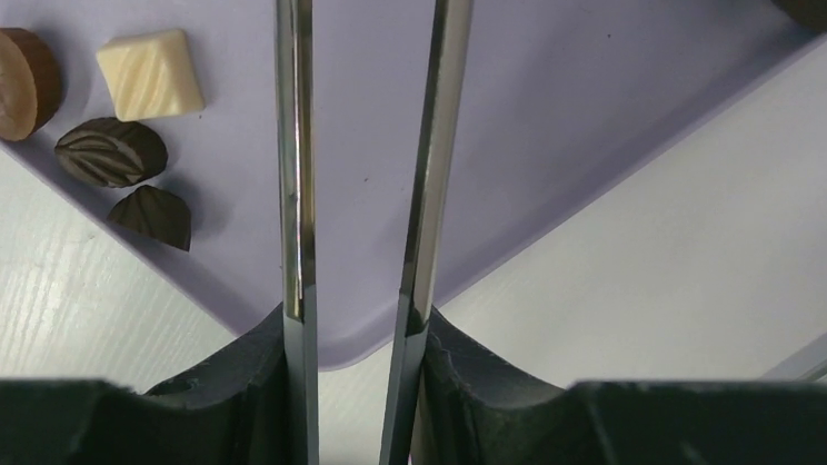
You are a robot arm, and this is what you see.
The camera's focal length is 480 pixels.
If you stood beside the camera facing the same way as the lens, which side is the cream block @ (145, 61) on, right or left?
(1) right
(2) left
(2) left
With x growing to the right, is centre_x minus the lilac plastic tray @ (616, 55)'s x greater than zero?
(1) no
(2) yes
(1) no
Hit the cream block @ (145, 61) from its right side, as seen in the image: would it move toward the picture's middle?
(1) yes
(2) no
(2) no
